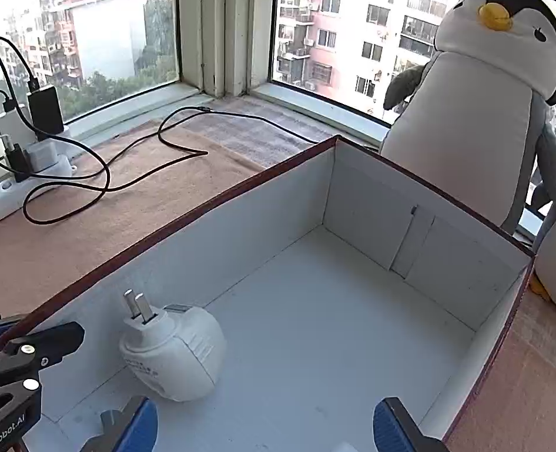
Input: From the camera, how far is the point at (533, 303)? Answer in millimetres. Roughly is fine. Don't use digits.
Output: three hundred twenty millimetres
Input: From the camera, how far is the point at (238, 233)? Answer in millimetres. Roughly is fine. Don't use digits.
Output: two hundred sixty-two millimetres
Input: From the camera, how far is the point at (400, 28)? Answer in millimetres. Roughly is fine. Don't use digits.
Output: four hundred forty millimetres
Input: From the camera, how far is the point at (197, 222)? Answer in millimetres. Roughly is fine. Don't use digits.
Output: two hundred twenty millimetres
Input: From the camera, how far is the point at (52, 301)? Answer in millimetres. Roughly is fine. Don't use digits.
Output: one hundred fifty-eight millimetres
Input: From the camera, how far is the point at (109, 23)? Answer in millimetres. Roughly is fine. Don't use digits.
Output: four hundred fifty-eight millimetres
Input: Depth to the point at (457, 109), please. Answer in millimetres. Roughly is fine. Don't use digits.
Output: three hundred sixteen millimetres
